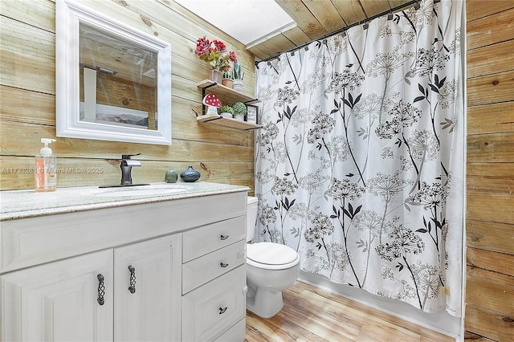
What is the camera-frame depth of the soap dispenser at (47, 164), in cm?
97.9
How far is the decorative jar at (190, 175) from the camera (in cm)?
152.9
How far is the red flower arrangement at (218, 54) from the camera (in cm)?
165.1
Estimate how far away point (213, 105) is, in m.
1.665
